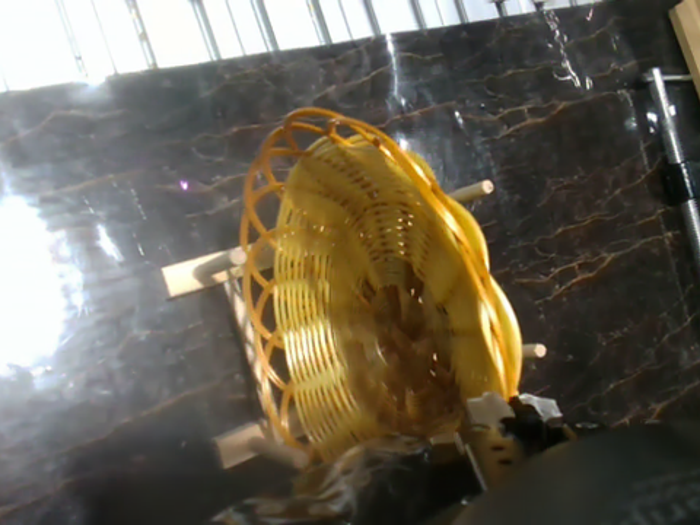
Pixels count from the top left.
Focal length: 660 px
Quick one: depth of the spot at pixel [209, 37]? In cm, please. 47.7 centimetres.
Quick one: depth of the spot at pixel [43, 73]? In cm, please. 43.0 centimetres.
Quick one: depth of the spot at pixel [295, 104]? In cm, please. 49.6 centimetres.
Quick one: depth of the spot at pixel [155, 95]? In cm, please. 45.5 centimetres.
